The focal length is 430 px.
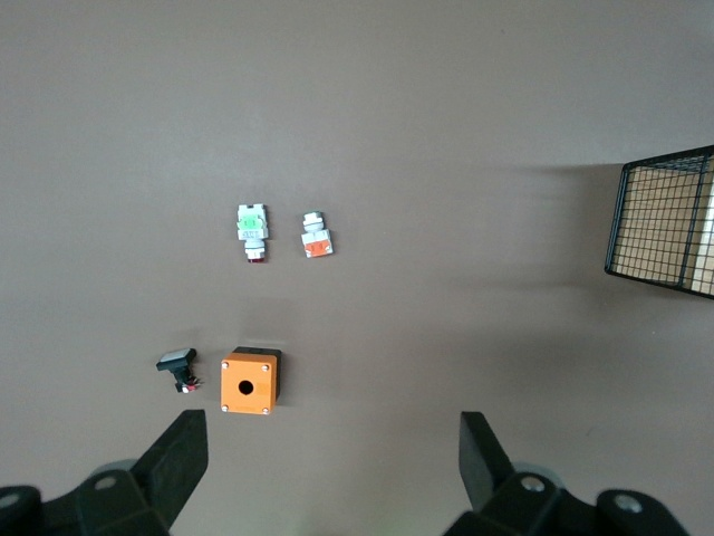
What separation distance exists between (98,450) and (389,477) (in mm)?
474

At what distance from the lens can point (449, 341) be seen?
65.0 centimetres

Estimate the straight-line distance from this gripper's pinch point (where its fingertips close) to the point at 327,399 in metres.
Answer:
0.525

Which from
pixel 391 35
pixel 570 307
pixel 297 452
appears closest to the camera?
pixel 391 35

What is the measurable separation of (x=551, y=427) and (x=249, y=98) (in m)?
0.666

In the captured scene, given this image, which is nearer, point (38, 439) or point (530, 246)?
point (530, 246)

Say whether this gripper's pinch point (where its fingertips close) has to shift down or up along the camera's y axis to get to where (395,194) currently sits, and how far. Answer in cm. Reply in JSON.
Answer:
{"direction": "up", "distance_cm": 17.5}

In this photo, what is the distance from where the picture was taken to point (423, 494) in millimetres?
685

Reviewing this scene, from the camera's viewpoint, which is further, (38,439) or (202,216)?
(38,439)

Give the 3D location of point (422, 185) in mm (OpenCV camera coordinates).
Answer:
(89, -125, 622)

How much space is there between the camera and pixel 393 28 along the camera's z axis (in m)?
0.596

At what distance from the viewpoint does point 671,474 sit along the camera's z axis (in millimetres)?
664

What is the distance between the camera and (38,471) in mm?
705

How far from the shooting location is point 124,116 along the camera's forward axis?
2.050ft

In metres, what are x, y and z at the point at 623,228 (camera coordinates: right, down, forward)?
(0.373, -0.063, 0.610)

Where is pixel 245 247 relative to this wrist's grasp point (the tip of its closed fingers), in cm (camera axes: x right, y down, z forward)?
(-15.4, -9.9, 45.7)

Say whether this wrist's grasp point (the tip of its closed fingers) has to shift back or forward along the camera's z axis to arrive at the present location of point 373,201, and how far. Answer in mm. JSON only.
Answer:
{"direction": "forward", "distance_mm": 463}

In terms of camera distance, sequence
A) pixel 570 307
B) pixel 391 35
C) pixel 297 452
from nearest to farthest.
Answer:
pixel 391 35 < pixel 570 307 < pixel 297 452

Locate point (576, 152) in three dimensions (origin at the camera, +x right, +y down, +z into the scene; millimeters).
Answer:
(305, -170, 607)

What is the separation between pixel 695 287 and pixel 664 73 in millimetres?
317

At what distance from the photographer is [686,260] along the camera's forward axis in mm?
489

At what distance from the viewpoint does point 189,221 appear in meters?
0.642

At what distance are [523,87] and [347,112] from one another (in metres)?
0.248

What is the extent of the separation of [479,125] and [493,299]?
0.824 ft

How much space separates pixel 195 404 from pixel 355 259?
0.343m

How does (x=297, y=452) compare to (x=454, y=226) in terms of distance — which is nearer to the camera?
(x=454, y=226)

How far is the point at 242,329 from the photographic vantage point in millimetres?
661
